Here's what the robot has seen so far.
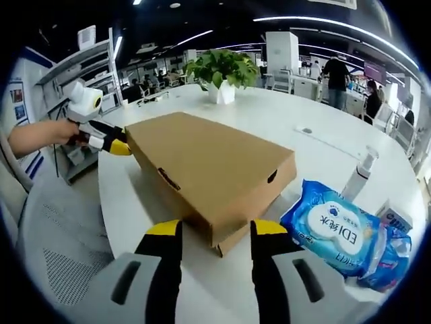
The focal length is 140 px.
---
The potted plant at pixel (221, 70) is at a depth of 55.1 cm.
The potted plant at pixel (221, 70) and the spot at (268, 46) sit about 532.7 cm from each other.
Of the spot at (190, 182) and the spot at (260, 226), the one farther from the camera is the spot at (190, 182).
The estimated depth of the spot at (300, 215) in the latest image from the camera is 15.7 cm.
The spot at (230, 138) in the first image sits 18.9 cm from the camera.
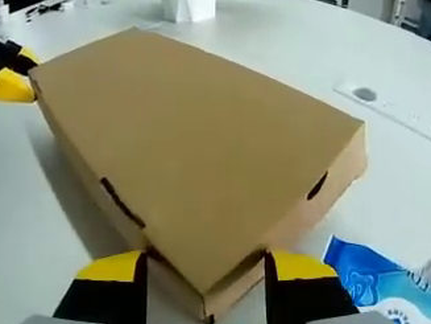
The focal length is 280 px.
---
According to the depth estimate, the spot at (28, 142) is 29.6 cm from the camera.
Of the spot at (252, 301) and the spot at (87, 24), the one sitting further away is the spot at (87, 24).
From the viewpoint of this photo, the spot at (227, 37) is 52.5 cm away.
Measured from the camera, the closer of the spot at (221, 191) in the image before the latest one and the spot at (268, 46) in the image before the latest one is the spot at (221, 191) in the image before the latest one.
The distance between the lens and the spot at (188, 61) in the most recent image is 22.9 cm.
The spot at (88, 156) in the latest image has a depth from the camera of 14.8 cm.
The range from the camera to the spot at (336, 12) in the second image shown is 73.6 cm.
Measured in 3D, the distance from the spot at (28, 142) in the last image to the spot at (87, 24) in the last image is 53.1 cm.
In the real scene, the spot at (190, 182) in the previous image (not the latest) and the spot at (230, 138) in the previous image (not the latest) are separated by 9.4 cm, point to point.
